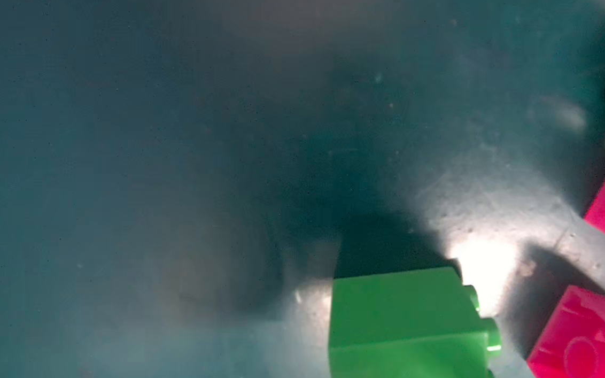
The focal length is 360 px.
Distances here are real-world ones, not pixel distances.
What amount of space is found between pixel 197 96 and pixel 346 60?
0.040 m

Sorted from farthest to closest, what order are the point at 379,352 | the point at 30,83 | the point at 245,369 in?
the point at 245,369, the point at 30,83, the point at 379,352

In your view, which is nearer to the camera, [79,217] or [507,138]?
[507,138]

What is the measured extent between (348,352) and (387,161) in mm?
47

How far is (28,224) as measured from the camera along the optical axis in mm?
120

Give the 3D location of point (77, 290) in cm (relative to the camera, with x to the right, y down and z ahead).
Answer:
(-6.5, 2.8, 12.5)

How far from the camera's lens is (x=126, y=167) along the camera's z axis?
0.362 feet

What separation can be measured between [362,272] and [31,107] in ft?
0.317

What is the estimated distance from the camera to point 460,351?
7.9 centimetres

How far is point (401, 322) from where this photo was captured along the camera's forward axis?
8.6cm

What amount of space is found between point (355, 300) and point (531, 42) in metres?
0.080

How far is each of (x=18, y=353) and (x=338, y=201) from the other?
11.2 cm

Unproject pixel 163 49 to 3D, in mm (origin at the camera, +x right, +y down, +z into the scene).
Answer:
(-33, -33, 99)

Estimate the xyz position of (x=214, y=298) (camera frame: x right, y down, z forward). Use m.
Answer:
(-0.026, 0.032, 0.120)

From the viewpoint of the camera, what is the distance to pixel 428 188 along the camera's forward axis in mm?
100

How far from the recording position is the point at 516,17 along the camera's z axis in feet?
0.270

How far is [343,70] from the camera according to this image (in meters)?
0.094

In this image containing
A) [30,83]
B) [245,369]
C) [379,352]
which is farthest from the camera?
[245,369]

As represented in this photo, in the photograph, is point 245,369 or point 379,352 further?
point 245,369

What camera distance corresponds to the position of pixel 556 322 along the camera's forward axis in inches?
4.03

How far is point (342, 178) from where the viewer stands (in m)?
0.102

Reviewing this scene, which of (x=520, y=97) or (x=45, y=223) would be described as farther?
(x=45, y=223)

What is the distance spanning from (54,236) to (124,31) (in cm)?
5.9
